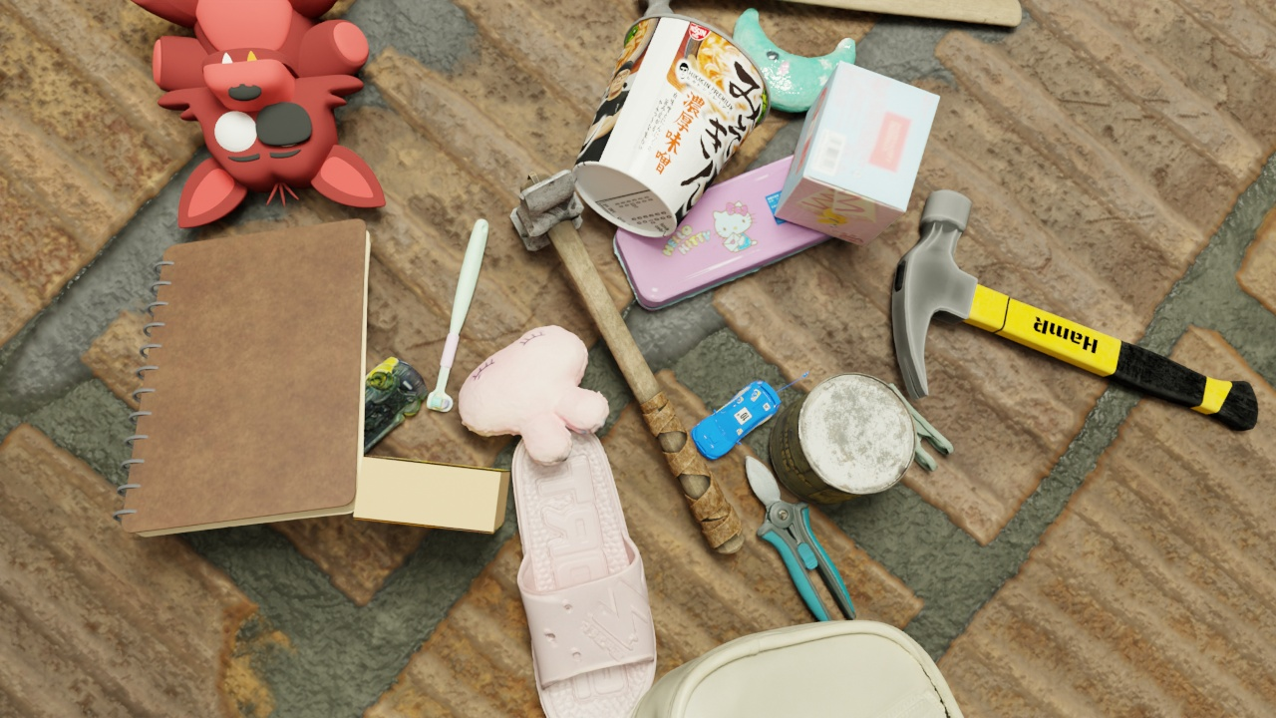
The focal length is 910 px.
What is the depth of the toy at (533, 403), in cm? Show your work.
Edge pixels: (469, 431), (576, 335)
Actual size ≈ 10.7 cm
Apparent size = √((576 − 469)² + (431 − 335)²) = 144 px
Distance from the camera = focal length × actual size / apparent size = 910 × 10.7 / 144 = 67.6 cm
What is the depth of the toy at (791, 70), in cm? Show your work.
Edge pixels: (734, 26), (855, 63)
Actual size ≈ 10.4 cm
Apparent size = √((855 − 734)² + (63 − 26)²) = 127 px
Distance from the camera = focal length × actual size / apparent size = 910 × 10.4 / 127 = 74.5 cm
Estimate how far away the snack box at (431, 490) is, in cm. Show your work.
Edge pixels: (357, 487), (507, 502)
Actual size ≈ 10.6 cm
Apparent size = √((507 − 357)² + (502 − 487)²) = 151 px
Distance from the camera = focal length × actual size / apparent size = 910 × 10.6 / 151 = 63.9 cm
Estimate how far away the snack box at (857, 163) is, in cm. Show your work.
Edge pixels: (885, 75), (830, 236)
Actual size ≈ 12.6 cm
Apparent size = √((885 − 830)² + (236 − 75)²) = 170 px
Distance from the camera = focal length × actual size / apparent size = 910 × 12.6 / 170 = 67.4 cm
